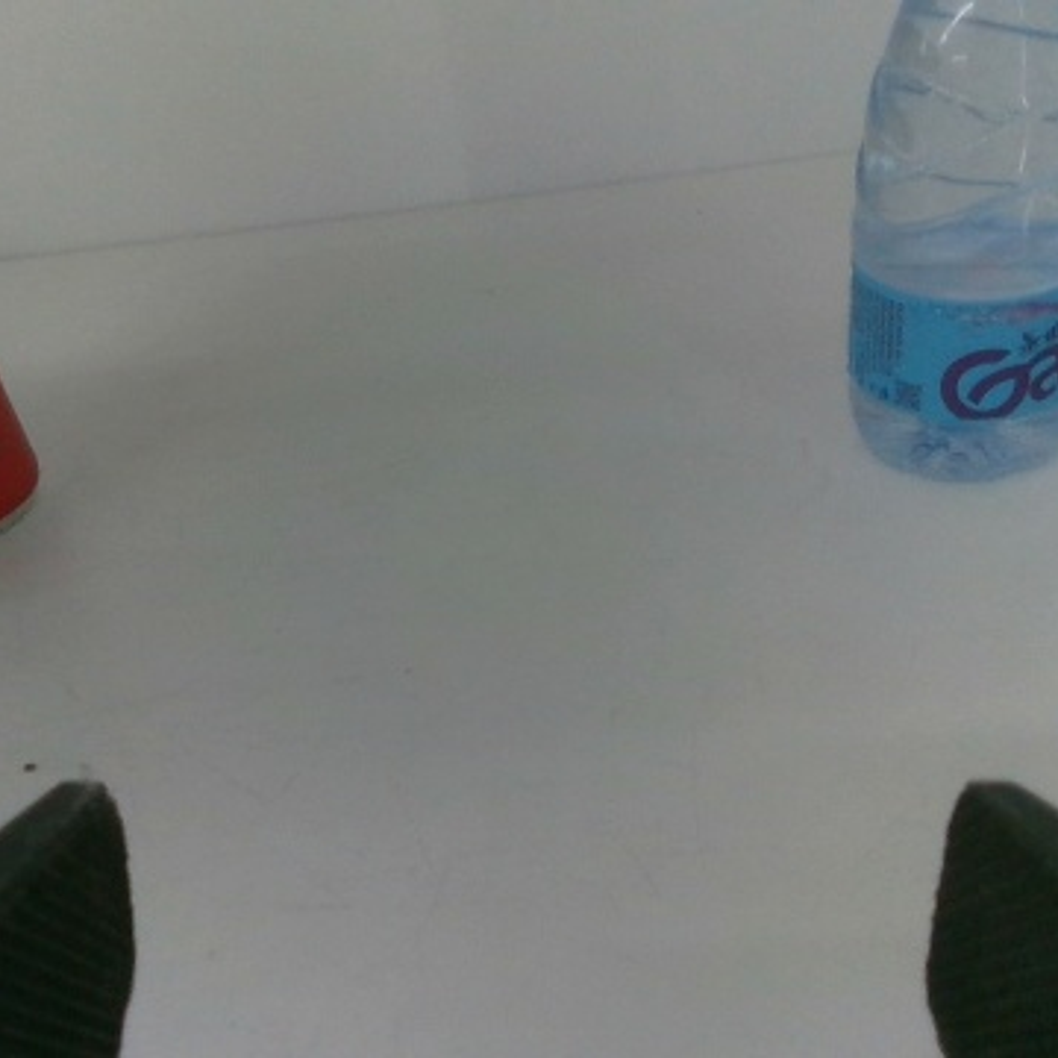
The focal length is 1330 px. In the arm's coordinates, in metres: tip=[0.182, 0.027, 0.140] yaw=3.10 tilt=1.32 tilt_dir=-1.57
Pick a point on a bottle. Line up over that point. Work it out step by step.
Bottle: pixel (980, 177)
Spot straight below the gripper: below the image
Gap right in the image ≈ 0.117 m
Gap up in the image ≈ 0.247 m
Image right, in the arm's axes = (cos(yaw), sin(yaw)) = (cos(3.10), sin(3.10)) = (-0.999, 0.042)
Image up, in the arm's axes = (-sin(yaw), cos(yaw)) = (-0.042, -0.999)
Move = gap right × image right + gap up × image up = 0.117 × (-0.999, 0.042) + 0.247 × (-0.042, -0.999) = (-0.127, -0.242) m
Goal = tip + move = (0.182, 0.027) + (-0.127, -0.242) = (0.055, -0.215) m
Length of the move = √((-0.127)² + (-0.242)²) = 0.273 m
Lined up before moving (within 0.02 m)? 0.273 ≥ 0.02, so no
